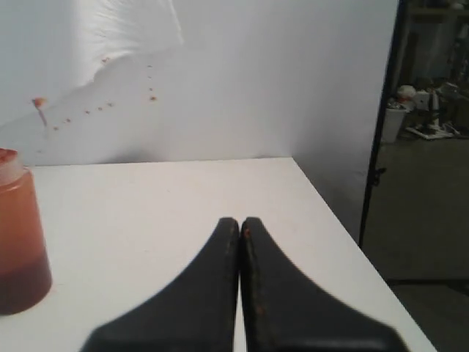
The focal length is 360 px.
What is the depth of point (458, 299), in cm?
146.2
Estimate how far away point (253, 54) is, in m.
0.698
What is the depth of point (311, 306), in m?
0.066
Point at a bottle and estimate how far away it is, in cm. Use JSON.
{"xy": [19, 250], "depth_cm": 36.8}
